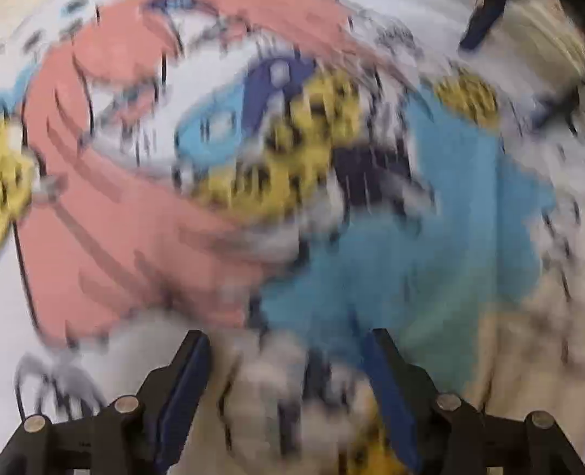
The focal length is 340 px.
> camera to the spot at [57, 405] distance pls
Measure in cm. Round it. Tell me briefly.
The camera sees the spot at [57, 405] at a depth of 9 centimetres.
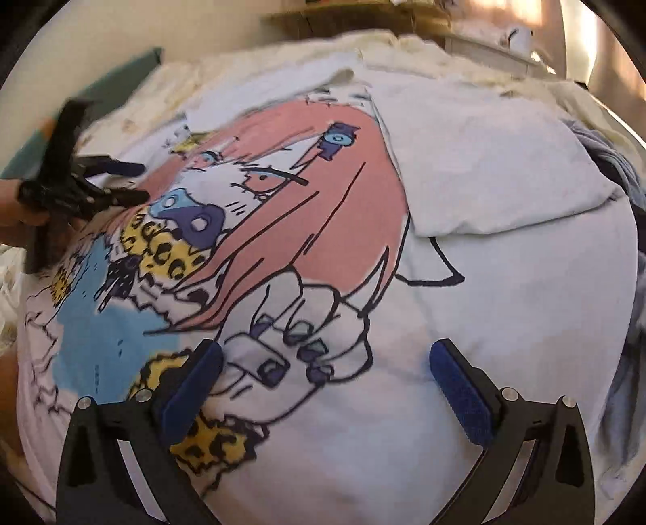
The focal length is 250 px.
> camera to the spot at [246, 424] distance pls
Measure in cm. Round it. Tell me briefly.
The camera sees the spot at [246, 424] at a depth of 9 centimetres.
